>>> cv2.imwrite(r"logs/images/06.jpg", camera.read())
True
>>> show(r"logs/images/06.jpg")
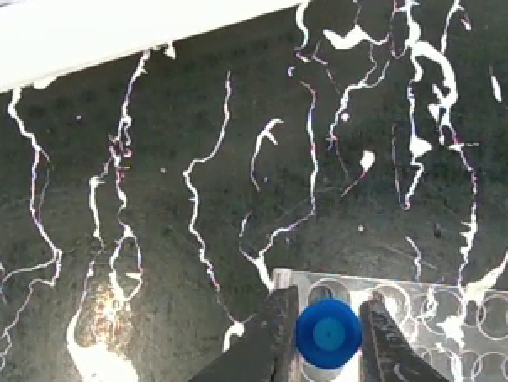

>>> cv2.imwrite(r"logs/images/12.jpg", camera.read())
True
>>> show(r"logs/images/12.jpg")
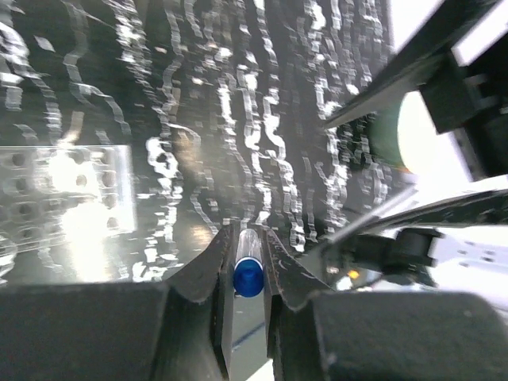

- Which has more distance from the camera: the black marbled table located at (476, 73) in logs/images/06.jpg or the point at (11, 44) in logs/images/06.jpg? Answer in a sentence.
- Between the point at (11, 44) in logs/images/06.jpg and the black marbled table located at (476, 73) in logs/images/06.jpg, the greater distance from the camera belongs to the black marbled table located at (476, 73) in logs/images/06.jpg.
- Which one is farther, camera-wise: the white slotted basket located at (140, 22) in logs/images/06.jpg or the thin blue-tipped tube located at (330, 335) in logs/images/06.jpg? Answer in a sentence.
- Between the white slotted basket located at (140, 22) in logs/images/06.jpg and the thin blue-tipped tube located at (330, 335) in logs/images/06.jpg, the greater distance from the camera belongs to the white slotted basket.
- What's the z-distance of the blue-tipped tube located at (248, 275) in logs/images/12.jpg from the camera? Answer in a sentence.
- The distance between the lens and the blue-tipped tube located at (248, 275) in logs/images/12.jpg is 12.1 centimeters.
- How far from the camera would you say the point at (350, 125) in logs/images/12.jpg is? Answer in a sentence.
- The point at (350, 125) in logs/images/12.jpg sits 55.2 centimeters from the camera.
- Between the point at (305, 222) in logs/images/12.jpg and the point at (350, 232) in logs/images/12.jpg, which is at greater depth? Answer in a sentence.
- Comparing the point at (305, 222) in logs/images/12.jpg with the point at (350, 232) in logs/images/12.jpg, the object at greater depth is the point at (350, 232) in logs/images/12.jpg.
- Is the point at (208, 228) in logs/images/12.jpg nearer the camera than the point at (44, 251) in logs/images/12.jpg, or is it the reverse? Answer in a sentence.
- Between the point at (208, 228) in logs/images/12.jpg and the point at (44, 251) in logs/images/12.jpg, the one more in the foreground is the point at (44, 251) in logs/images/12.jpg.
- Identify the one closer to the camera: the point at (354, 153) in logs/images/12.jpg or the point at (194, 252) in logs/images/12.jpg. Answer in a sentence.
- Between the point at (354, 153) in logs/images/12.jpg and the point at (194, 252) in logs/images/12.jpg, the one more in the foreground is the point at (194, 252) in logs/images/12.jpg.
